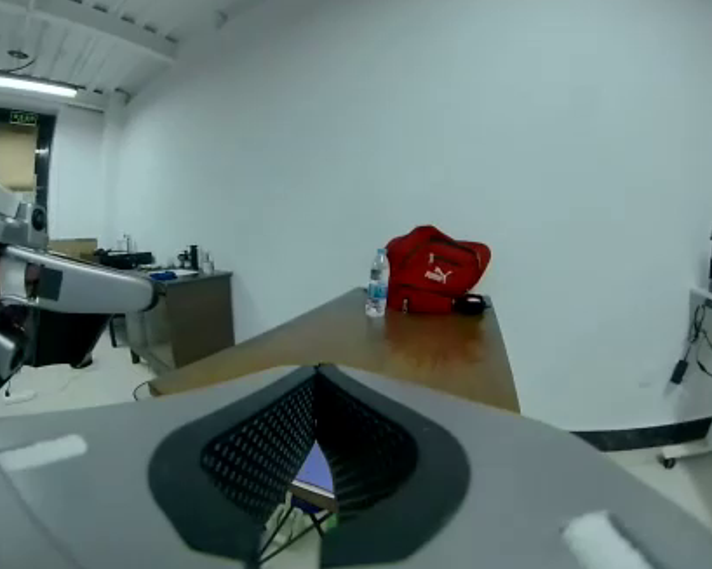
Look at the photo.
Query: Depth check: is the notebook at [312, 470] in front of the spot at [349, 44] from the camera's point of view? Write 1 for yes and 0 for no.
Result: 1
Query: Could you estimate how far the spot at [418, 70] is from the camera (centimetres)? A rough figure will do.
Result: Roughly 96 cm
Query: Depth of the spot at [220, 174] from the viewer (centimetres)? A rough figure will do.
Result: Roughly 154 cm
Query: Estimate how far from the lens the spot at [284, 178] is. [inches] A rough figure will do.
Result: Roughly 53 in
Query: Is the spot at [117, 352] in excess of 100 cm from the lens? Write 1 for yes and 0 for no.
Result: 1
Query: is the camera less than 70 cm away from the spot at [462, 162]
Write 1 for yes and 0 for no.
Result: 0
